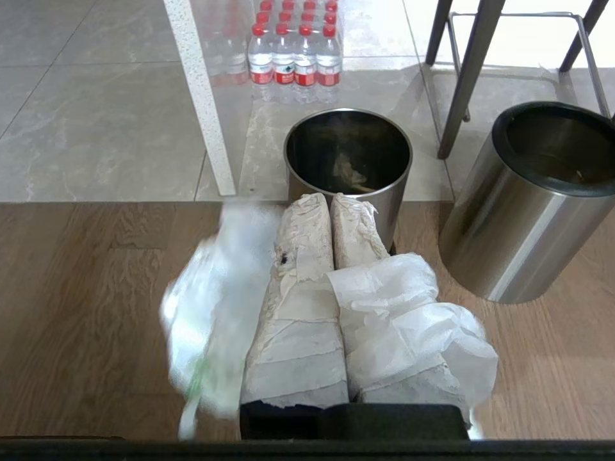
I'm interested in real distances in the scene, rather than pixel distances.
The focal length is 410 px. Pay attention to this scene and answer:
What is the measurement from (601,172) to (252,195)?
68.5cm

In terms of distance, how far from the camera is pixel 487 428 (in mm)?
684

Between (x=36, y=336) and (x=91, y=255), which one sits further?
(x=91, y=255)

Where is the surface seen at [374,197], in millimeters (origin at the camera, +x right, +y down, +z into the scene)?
(95, -47, 603)

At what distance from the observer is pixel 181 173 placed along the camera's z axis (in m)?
1.040

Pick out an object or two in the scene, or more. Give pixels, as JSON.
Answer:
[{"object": "trash bag", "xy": [214, 314]}]

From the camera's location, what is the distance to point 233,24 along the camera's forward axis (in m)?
0.938

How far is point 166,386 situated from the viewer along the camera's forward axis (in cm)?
73.1

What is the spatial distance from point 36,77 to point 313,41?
0.952m

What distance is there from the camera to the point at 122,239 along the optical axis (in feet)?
3.018

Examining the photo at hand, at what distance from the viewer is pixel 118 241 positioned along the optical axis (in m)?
0.918

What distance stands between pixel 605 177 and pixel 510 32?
992 mm

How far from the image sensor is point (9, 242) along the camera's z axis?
921 mm

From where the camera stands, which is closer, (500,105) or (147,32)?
(500,105)

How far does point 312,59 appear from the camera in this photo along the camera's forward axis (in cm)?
110.5

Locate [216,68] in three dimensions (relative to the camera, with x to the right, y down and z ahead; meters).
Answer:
(-0.179, -0.312, 0.789)

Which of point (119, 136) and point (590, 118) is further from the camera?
point (119, 136)

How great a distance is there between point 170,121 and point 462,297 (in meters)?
0.898
